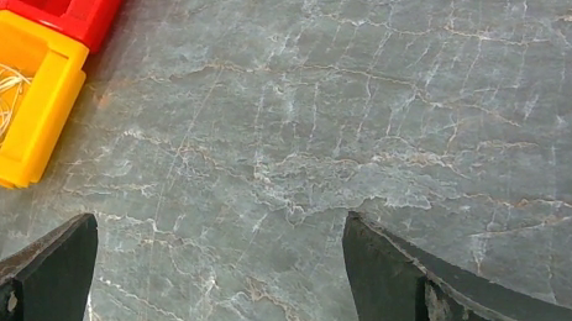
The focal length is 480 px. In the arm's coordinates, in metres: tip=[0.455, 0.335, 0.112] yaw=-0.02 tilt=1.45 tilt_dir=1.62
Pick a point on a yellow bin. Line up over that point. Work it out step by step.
Yellow bin: pixel (0, 37)
Going straight down, the gripper lands at: (326, 302)
Offset right in the image ≈ -0.222 m
Offset up in the image ≈ 0.231 m
Image right, in the arm's axes = (cos(yaw), sin(yaw)) = (cos(-0.02), sin(-0.02)) = (1.000, -0.020)
Image up, in the arm's axes = (-sin(yaw), cos(yaw)) = (0.020, 1.000)
Move = offset right · image right + offset up · image up = -0.222 · (1.000, -0.020) + 0.231 · (0.020, 1.000) = (-0.217, 0.235) m
Target = tip + move = (0.455, 0.335) + (-0.217, 0.235) = (0.238, 0.570) m
Distance to move = √((-0.217)² + 0.235²) = 0.320 m
Already lined up (within 0.02 m)? 0.320 ≥ 0.02, so no
